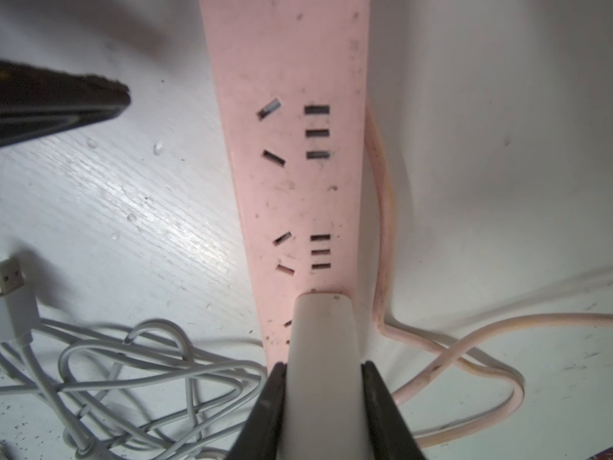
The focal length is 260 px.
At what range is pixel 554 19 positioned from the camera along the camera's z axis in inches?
3.23

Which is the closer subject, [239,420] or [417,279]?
[417,279]

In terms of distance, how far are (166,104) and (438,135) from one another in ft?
0.33

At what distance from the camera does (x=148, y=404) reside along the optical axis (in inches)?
6.69

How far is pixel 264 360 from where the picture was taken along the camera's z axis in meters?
0.16

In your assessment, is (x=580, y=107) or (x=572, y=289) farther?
(x=572, y=289)

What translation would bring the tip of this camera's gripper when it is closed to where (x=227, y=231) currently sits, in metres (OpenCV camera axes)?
(-0.040, -0.049, 0.019)

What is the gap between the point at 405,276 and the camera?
131mm

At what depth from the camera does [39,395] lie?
0.16m

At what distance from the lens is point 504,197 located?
4.45 inches

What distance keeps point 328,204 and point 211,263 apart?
69 mm

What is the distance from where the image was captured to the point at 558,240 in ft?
0.41

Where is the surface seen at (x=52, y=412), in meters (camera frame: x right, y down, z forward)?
(-0.154, 0.103, 0.168)

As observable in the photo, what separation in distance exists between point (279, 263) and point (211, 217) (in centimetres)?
4.1

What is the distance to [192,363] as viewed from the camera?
0.15 metres

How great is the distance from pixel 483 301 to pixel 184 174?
0.17 m

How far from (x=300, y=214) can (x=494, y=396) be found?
8.84 inches

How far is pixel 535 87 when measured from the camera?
92 millimetres

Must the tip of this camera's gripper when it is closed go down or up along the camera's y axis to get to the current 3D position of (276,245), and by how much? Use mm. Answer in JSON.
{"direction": "up", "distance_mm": 45}

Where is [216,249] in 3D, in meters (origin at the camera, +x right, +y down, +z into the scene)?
(-0.040, 0.008, 0.119)

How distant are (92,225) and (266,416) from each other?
99 mm

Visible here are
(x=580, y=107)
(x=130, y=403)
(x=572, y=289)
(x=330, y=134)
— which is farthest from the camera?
(x=130, y=403)

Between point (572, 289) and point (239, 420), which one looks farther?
point (239, 420)

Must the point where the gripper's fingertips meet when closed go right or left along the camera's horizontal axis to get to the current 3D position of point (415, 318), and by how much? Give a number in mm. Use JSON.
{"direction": "right", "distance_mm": 57}

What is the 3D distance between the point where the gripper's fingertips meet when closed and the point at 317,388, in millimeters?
26

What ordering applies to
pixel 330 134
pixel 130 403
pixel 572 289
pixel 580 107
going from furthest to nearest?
pixel 130 403
pixel 572 289
pixel 580 107
pixel 330 134

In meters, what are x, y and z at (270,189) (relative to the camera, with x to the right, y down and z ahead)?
(-0.011, -0.012, 0.080)
